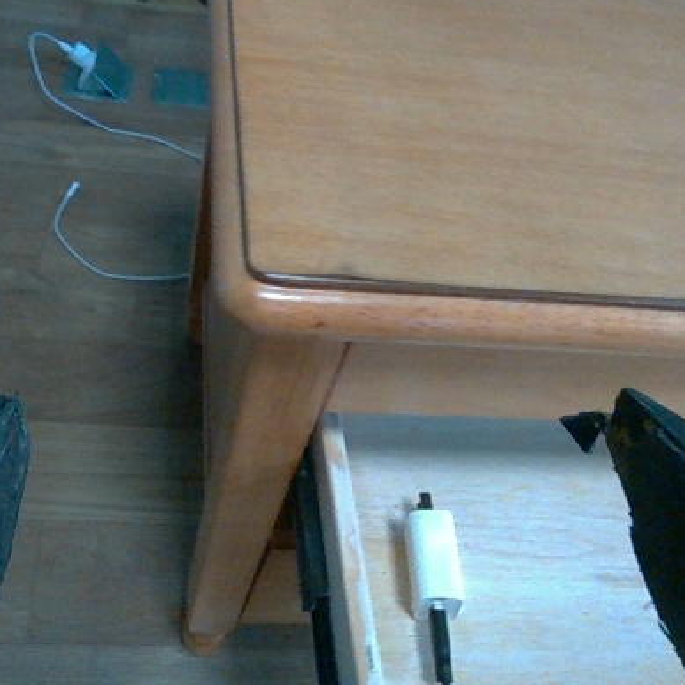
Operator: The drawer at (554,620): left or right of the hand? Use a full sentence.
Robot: Relative to my fingers, the drawer is on my right.
